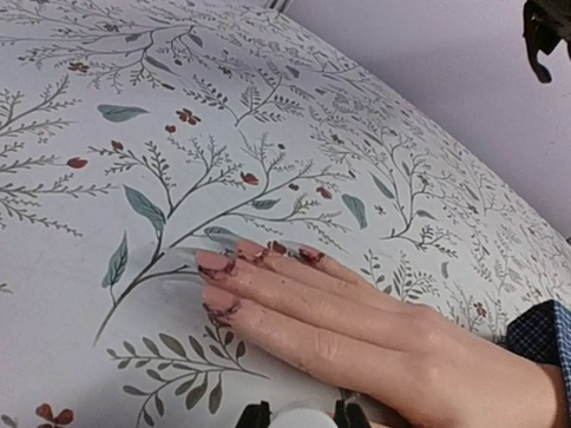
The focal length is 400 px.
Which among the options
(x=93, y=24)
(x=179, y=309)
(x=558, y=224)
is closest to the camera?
(x=179, y=309)

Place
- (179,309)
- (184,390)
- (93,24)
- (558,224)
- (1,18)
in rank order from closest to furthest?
(184,390) < (179,309) < (1,18) < (93,24) < (558,224)

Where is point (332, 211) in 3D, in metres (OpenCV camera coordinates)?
(0.029, -0.001, 0.248)

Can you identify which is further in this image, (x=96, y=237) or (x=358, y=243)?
(x=358, y=243)

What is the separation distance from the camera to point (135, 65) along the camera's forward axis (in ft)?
0.856

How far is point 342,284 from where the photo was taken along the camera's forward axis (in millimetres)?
171

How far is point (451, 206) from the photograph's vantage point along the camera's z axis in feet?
1.218

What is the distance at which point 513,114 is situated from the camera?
24.47 inches

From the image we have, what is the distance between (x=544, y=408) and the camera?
5.68 inches

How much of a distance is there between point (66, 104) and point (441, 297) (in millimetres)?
251

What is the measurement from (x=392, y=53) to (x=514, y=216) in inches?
14.73

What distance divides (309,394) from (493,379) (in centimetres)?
8.1

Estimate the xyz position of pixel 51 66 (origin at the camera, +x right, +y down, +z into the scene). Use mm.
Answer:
(-146, -91, 209)

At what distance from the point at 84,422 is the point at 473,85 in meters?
0.728

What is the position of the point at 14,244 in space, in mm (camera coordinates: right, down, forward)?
(-97, 11, 122)

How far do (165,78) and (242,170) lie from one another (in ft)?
0.335

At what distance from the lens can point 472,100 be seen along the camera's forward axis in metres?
0.648

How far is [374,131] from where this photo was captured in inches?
16.29

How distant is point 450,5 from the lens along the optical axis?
604 mm

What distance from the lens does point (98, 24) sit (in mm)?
284

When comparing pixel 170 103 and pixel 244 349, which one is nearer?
pixel 244 349

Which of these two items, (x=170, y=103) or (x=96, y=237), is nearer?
(x=96, y=237)

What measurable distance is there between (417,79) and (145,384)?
2.293 ft
